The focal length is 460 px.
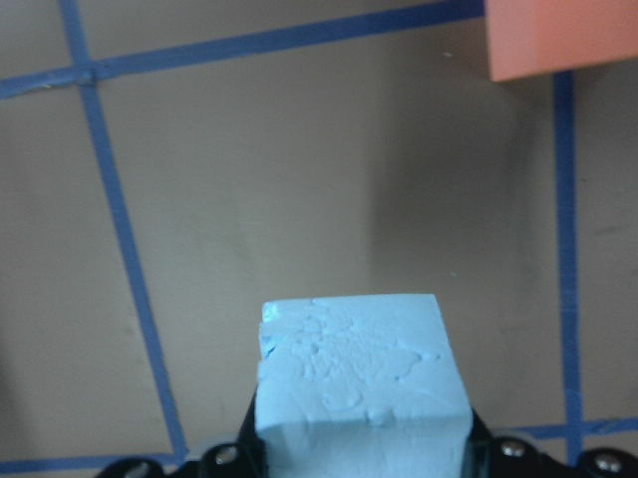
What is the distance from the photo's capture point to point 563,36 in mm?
174

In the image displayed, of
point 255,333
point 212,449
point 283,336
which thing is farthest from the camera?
point 255,333

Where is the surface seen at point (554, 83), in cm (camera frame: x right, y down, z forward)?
(11.5, -7.7, 22.8)

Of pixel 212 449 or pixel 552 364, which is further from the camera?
pixel 552 364

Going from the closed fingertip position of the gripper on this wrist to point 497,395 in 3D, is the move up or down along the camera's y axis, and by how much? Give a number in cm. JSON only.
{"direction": "down", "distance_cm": 3.5}

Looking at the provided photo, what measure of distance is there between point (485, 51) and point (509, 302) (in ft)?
0.436

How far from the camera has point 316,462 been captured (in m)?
0.107

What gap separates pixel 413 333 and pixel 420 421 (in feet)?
0.101

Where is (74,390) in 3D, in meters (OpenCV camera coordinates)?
(-0.158, 0.097, 0.295)

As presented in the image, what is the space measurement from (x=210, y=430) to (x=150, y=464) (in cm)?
20.3

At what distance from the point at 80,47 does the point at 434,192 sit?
201 mm

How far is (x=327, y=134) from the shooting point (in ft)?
0.797

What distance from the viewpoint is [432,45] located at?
228 millimetres

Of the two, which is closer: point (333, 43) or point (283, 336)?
point (283, 336)

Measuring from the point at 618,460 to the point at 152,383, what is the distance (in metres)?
0.258

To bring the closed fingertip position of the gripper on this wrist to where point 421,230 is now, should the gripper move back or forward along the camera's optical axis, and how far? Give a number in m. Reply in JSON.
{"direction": "forward", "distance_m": 0.091}

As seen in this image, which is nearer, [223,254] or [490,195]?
[490,195]

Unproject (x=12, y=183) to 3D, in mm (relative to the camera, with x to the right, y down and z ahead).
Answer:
(-176, -32, 264)

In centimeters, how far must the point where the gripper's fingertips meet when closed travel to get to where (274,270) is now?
11.8

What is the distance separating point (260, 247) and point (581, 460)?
18.9 cm

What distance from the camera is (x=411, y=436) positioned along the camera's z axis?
11.6 cm

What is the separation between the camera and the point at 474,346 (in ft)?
0.872

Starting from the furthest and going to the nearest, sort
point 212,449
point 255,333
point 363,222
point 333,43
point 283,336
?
point 255,333
point 363,222
point 333,43
point 283,336
point 212,449

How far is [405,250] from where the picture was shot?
0.836ft

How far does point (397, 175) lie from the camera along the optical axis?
24.5 centimetres

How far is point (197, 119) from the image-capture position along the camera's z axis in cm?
24.6

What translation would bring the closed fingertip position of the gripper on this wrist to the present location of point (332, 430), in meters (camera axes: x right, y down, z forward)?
(-0.009, -0.008, -0.039)
